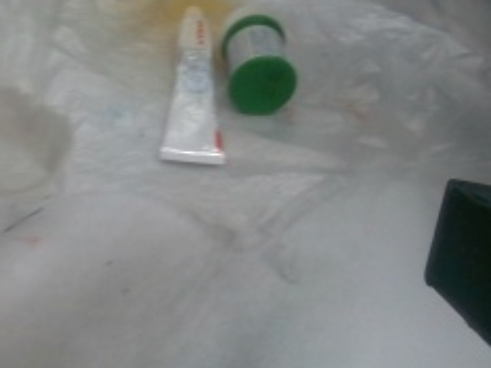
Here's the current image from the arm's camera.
* **the green lid at (265, 78) measured width:** 1.5 inches
* **the small white tube z distance from camera:** 9.8 inches
* **depth at the green lid at (265, 78):** 10.0 inches
